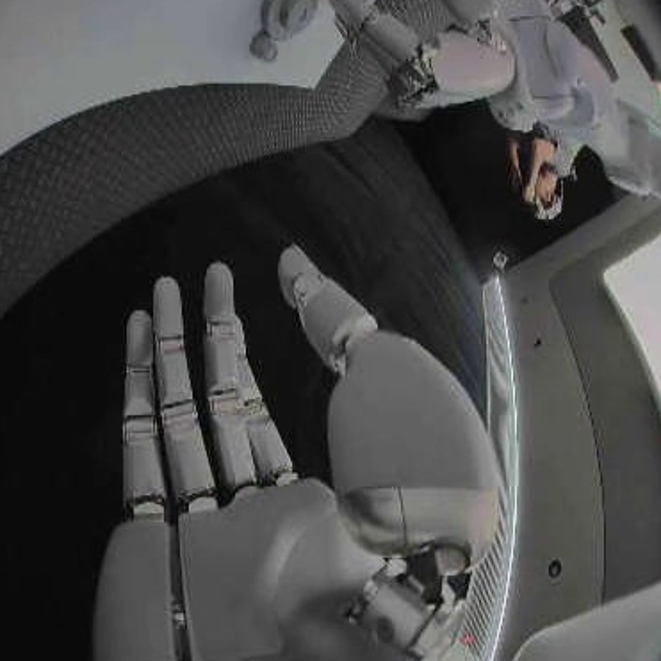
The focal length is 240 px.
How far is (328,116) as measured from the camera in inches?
17.58

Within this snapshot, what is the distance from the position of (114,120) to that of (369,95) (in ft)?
1.993

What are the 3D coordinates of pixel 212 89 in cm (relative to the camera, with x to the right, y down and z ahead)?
(-10.3, -18.5, 16.6)

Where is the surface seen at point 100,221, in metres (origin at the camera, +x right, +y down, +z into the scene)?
(-0.213, -0.087, 0.151)

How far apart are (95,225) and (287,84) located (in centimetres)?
26.3

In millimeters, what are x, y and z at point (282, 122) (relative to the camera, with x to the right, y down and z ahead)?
(-68, -267, 325)

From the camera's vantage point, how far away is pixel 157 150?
0.164 metres

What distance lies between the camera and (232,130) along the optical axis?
243mm

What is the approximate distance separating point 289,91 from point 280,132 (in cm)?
8.6

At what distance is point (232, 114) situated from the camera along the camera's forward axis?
220 mm

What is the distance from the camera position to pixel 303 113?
1.164 ft

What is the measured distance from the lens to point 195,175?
9.78 inches

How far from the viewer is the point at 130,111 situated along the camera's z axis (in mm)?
110

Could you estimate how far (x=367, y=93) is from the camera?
0.496 meters

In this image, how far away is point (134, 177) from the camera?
0.160 meters
